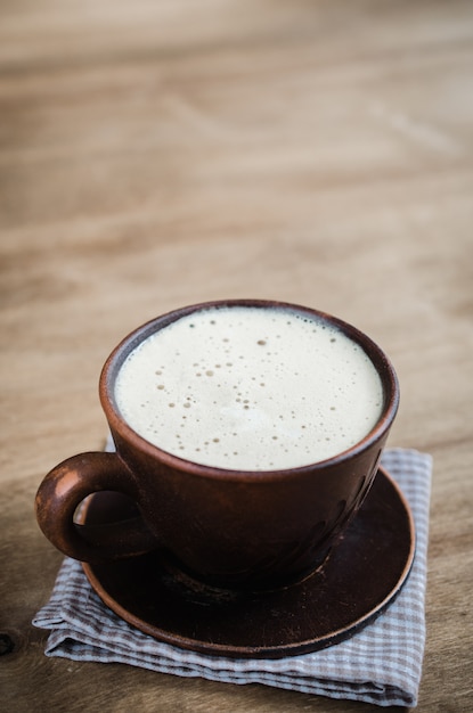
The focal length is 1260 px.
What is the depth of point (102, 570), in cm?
48.0
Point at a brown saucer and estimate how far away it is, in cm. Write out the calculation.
Location: (266, 612)
Opposite edges: (108, 605), (409, 568)
Size in the image = √((409 - 108)² + (605 - 568)²) = 303 px
Actual size ≈ 11.2 cm
Distance from the camera = focal length × actual size / size in the image = 1260 × 11.2 / 303 = 46.6 cm
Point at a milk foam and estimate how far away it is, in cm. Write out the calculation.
Location: (250, 388)
Opposite edges: (115, 386), (382, 393)
Size in the image = √((382 - 115)² + (393 - 386)²) = 267 px
Actual size ≈ 10.1 cm
Distance from the camera = focal length × actual size / size in the image = 1260 × 10.1 / 267 = 47.7 cm
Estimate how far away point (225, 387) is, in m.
0.48
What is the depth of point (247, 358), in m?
0.50
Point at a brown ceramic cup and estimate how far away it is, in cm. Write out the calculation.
Location: (217, 498)
Opposite edges: (39, 508), (374, 474)
Size in the image = √((374 - 39)² + (508 - 474)²) = 337 px
Actual size ≈ 12.0 cm
Distance from the camera = focal length × actual size / size in the image = 1260 × 12.0 / 337 = 44.9 cm
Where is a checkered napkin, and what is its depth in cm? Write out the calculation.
Location: (317, 671)
Opposite edges: (47, 647), (423, 616)
Size in the image = √((423 - 47)² + (647 - 616)²) = 377 px
Actual size ≈ 13.6 cm
Distance from the camera = focal length × actual size / size in the image = 1260 × 13.6 / 377 = 45.5 cm
